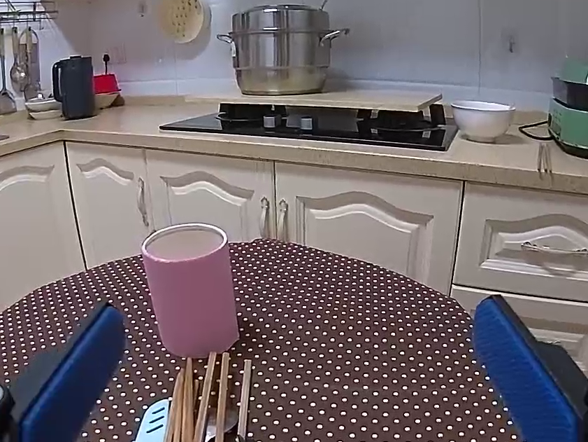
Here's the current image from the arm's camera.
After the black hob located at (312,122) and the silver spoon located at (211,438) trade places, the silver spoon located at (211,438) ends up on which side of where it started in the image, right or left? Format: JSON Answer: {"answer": "right"}
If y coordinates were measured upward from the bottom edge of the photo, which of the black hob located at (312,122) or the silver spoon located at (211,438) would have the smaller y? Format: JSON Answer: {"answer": "the silver spoon"}
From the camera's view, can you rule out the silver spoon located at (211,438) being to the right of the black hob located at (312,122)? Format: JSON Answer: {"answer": "yes"}
